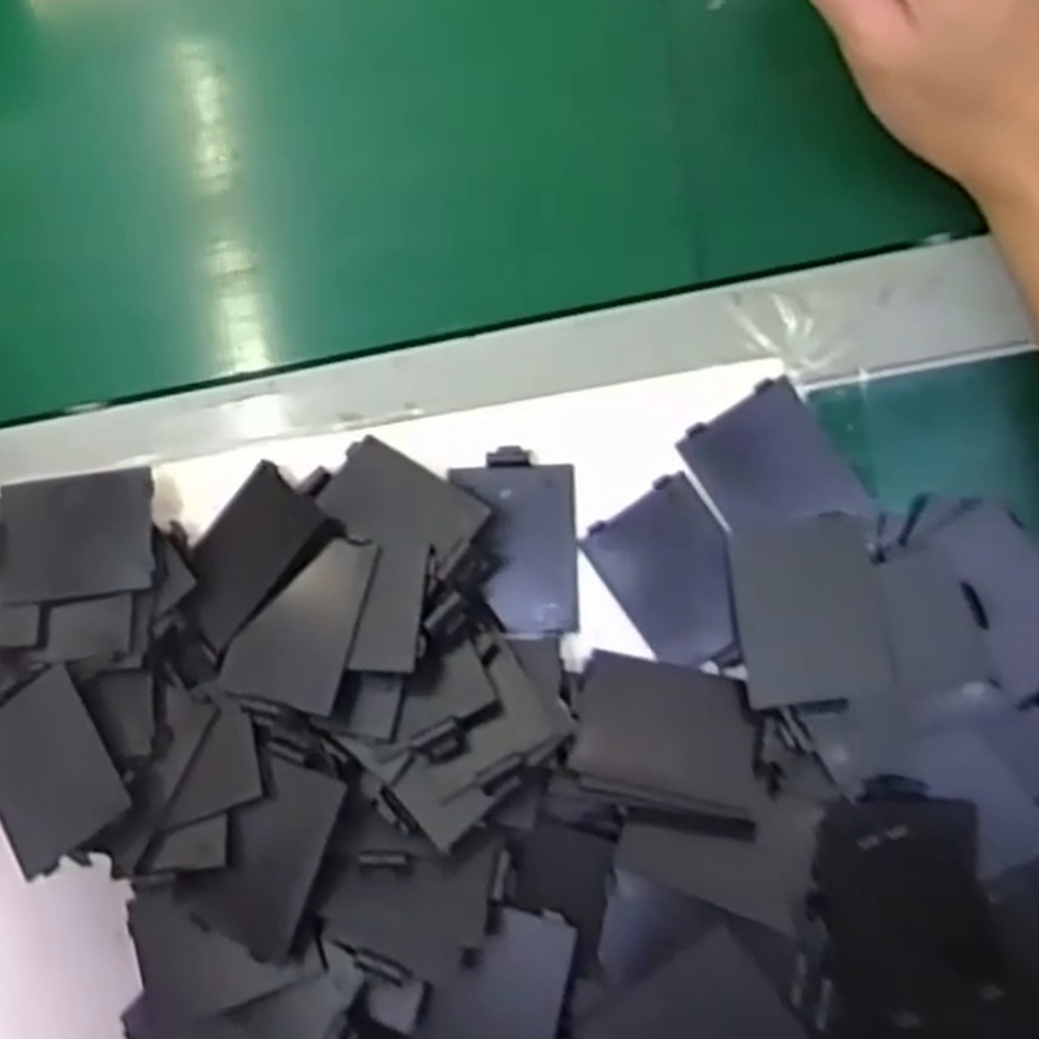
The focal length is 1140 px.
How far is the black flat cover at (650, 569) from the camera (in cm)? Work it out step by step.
Edge pixels: (630, 504), (736, 659)
Real size ≈ 6.5 cm
Size in pixels = √((736 − 630)² + (659 − 504)²) = 188 px
Distance = focal length × real size ÷ size in pixels = 1140 × 6.5 ÷ 188 = 39.4 cm
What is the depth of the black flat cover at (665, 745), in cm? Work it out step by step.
Edge pixels: (569, 753), (763, 792)
Real size ≈ 6.7 cm
Size in pixels = √((763 − 569)² + (792 − 753)²) = 198 px
Distance = focal length × real size ÷ size in pixels = 1140 × 6.7 ÷ 198 = 38.6 cm
